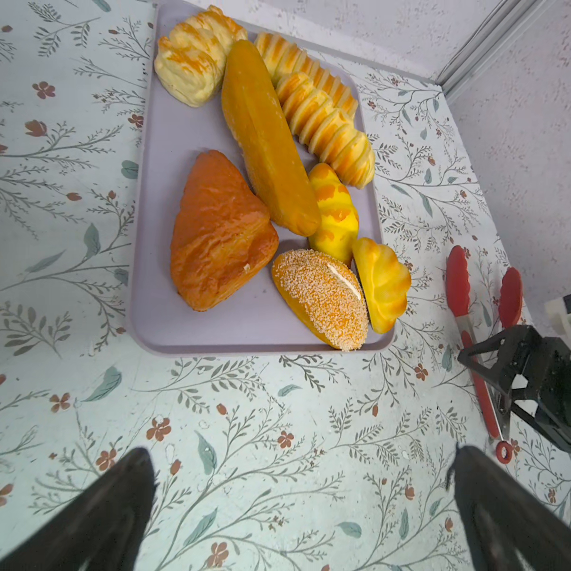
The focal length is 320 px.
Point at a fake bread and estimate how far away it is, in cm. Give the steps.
Location: (263, 133)
Edge pixels: (230, 52), (299, 235)
Apparent size = √((299 − 230)² + (235 − 52)²) = 196 px
Actual size ≈ 19.0 cm
Distance = focal length × actual size / apparent size = 320 × 19.0 / 196 = 31.0 cm
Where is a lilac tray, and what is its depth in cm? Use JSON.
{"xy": [169, 128], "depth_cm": 32.3}
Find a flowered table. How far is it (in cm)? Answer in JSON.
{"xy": [25, 346], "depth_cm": 22.4}
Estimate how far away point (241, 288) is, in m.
0.294
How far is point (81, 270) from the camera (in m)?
0.254
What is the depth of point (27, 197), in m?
0.253
